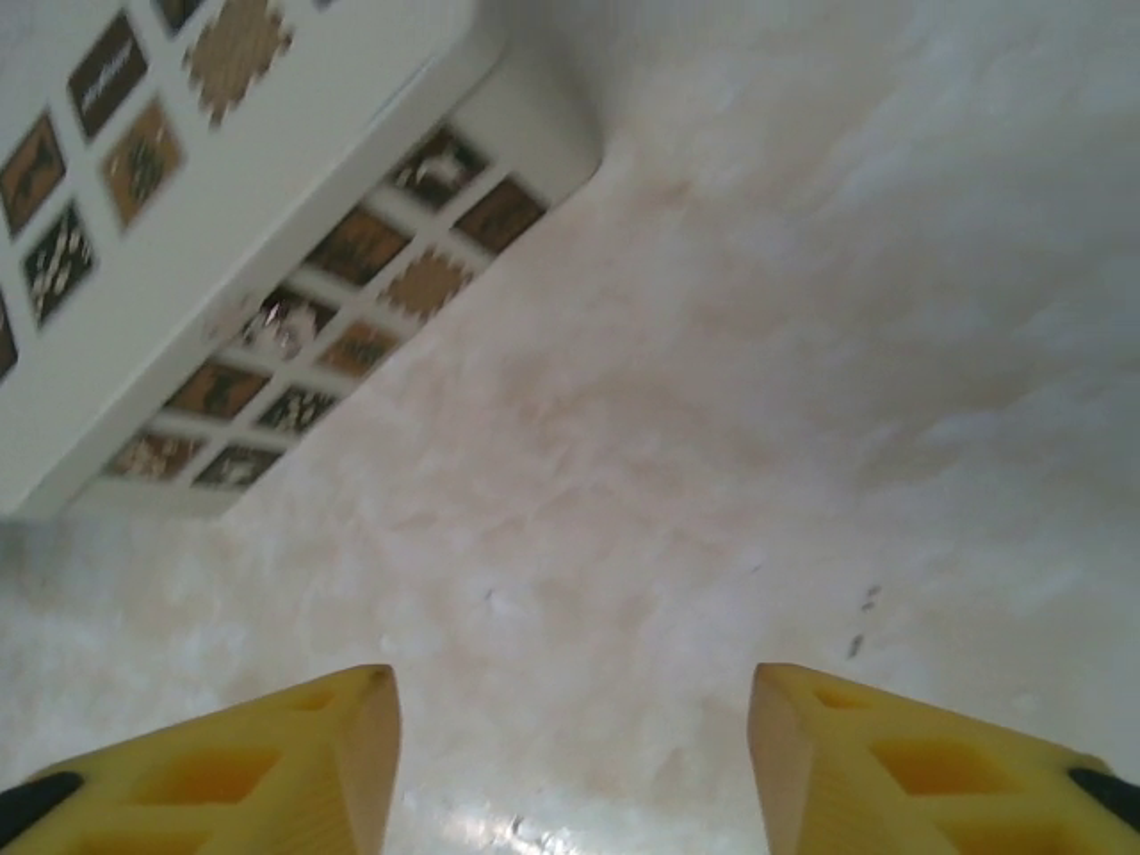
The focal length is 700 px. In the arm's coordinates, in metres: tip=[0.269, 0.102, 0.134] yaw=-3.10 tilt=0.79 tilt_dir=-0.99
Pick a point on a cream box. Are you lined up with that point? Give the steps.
Cream box: at (214, 232)
Where the gripper would land, going straight down: (768, 634)
Offset right in the image ~ -0.137 m
Offset up in the image ~ 0.118 m
Image right, in the arm's axes = (cos(yaw), sin(yaw)) = (cos(-3.10), sin(-3.10)) = (-0.999, -0.042)
Image up, in the arm's axes = (-sin(yaw), cos(yaw)) = (0.042, -0.999)
Move = offset right * image right + offset up * image up = -0.137 * (-0.999, -0.042) + 0.118 * (0.042, -0.999) = (0.142, -0.112) m
Goal = tip + move = (0.269, 0.102) + (0.142, -0.112) = (0.411, -0.010) m
Distance to move = sqrt(0.142**2 + (-0.112)**2) = 0.181 m
Lined up (within 0.02 m)? 0.181 >= 0.02, so no
